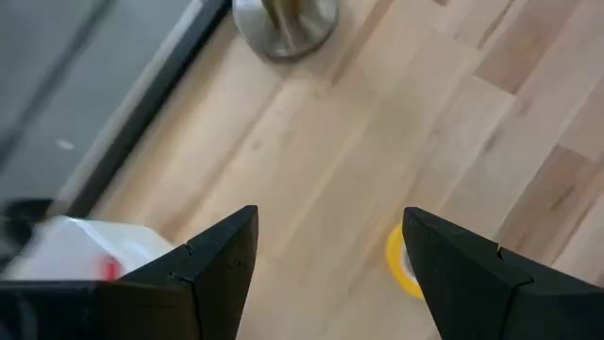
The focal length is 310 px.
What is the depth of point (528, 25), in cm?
25.8
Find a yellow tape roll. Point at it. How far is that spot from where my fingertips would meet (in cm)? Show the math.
Where the fingertips would meet: at (332, 226), depth ≈ 11.0 cm
Yellow tape roll: at (394, 244), depth ≈ 24.3 cm
Ahead = object depth - fingertip depth = 24.3 - 11.0 = 13.3 cm
Right of the fingertips ≈ 6.2 cm
Down from the fingertips ≈ 3.8 cm
Distance = √(ahead² + right² + down²) = √(13.3² + 6.2² + 3.8²) = 15.2 cm
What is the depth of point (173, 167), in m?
0.302
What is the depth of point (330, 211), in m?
0.268
